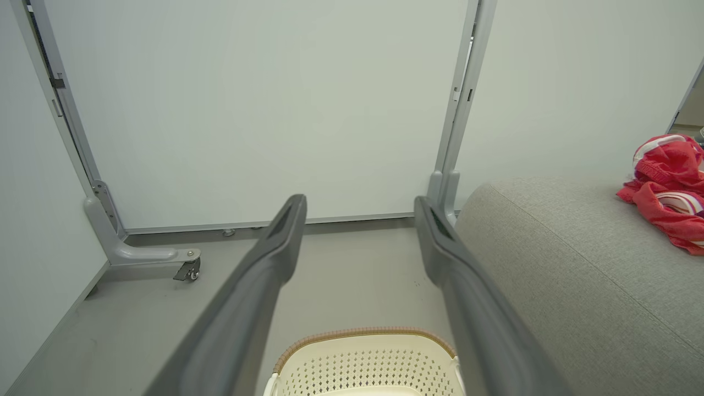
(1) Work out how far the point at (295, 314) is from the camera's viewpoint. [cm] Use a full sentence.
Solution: The camera is separated from the point at (295, 314) by 65.1 cm.
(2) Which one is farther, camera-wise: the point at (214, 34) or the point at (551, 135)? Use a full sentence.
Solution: Between the point at (214, 34) and the point at (551, 135), the object deeper in the scene is the point at (551, 135).
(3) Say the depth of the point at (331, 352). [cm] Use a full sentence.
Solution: The point at (331, 352) has a depth from the camera of 46.2 cm.
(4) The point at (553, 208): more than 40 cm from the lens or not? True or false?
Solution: true
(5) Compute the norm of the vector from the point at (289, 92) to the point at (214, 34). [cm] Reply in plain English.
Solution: Straight-line distance, the point at (289, 92) to the point at (214, 34): 20.1 cm.
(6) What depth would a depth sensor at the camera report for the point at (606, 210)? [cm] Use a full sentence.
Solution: The picture puts the point at (606, 210) at a depth of 46.2 cm.
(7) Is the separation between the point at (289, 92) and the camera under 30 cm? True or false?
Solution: false
